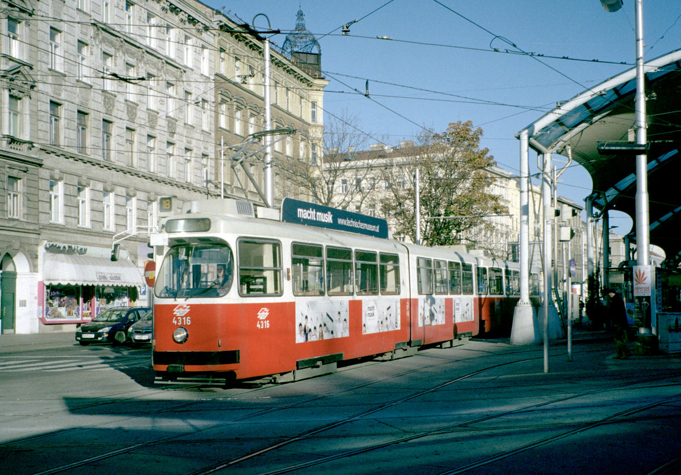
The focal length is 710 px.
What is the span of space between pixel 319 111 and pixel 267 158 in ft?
118

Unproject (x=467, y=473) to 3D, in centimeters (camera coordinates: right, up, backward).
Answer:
(112, -208, -626)

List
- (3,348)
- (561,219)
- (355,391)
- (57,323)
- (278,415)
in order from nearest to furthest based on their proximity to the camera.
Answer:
(278,415)
(355,391)
(561,219)
(3,348)
(57,323)

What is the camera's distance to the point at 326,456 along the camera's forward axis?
275 inches

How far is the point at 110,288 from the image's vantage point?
36.7 m

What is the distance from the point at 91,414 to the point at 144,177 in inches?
1190

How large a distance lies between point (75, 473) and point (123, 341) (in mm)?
20515

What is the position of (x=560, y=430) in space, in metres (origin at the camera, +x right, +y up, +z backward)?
(2.53, -2.21, -8.16)

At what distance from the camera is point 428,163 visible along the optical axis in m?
39.0

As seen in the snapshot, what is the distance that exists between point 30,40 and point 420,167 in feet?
67.3

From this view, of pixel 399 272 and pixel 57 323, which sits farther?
pixel 57 323

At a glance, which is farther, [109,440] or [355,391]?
[355,391]

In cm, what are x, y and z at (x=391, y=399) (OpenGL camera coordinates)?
(77, -247, -1082)

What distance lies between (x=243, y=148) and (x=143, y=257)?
2187 centimetres

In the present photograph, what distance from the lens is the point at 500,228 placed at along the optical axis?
245 feet

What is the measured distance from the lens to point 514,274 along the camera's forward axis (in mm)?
28406

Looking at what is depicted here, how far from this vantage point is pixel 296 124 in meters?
51.9

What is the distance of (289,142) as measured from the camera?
2056 inches

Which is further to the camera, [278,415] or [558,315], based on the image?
[558,315]

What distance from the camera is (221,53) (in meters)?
45.1

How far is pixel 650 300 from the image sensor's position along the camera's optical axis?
17.4m

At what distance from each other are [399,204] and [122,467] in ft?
113

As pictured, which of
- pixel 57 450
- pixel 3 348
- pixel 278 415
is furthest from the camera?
pixel 3 348
